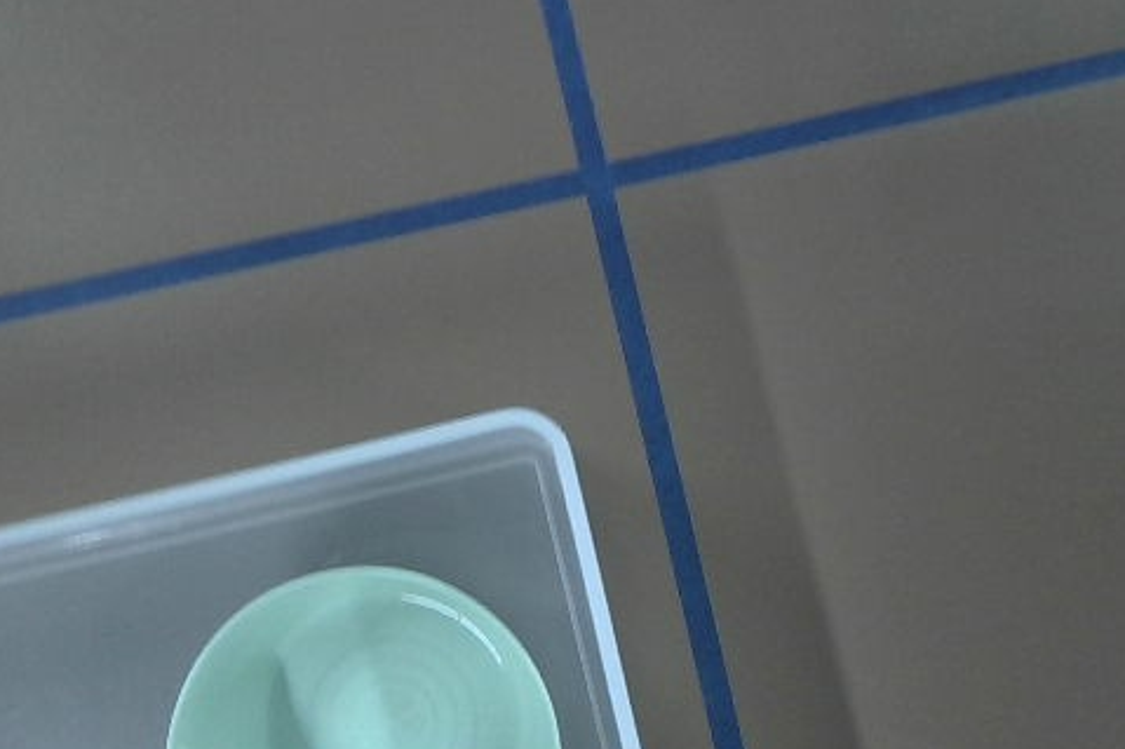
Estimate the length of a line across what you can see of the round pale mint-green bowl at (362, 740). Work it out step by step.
Real span ≈ 12.1 cm
Opposite edges: (170, 729), (555, 729)
Span in pixels = 555 - 170 = 385 px
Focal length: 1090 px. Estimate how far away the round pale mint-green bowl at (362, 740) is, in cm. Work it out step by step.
Depth = focal length × real span / span in pixels = 1090 × 12.1 / 385 = 34.3 cm
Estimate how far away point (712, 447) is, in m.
0.388
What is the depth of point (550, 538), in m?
0.382
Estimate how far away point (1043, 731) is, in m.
0.375
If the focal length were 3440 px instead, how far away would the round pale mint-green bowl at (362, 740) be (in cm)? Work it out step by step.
Depth = focal length × real span / span in pixels = 3440 × 12.1 / 385 = 108.1 cm
